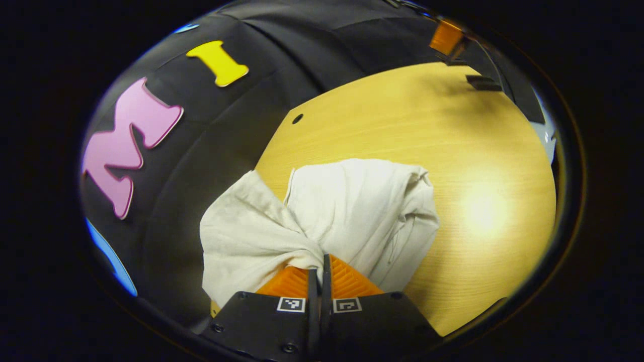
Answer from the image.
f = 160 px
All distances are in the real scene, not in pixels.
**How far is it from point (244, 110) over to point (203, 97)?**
149 millimetres

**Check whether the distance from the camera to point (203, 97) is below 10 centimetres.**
no

